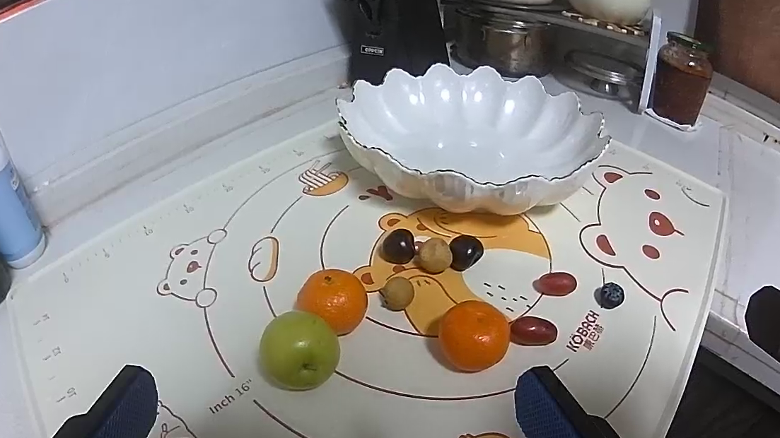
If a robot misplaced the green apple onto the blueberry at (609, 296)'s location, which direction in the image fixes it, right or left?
left
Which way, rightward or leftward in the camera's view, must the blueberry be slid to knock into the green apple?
leftward
